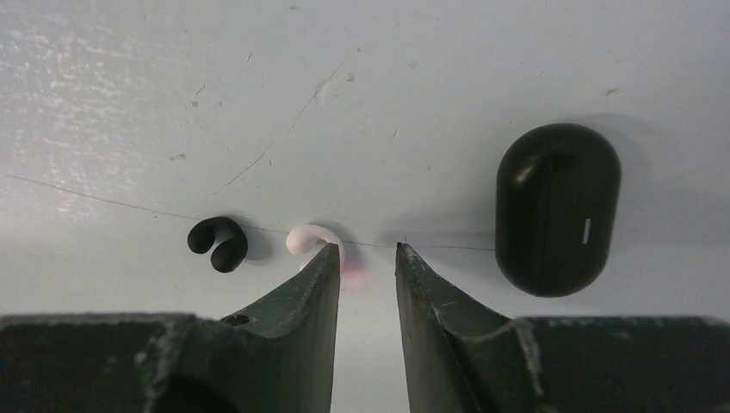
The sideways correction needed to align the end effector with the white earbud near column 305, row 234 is 2.7 cm to the left.
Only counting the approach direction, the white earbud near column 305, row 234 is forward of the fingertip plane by 1.3 cm.
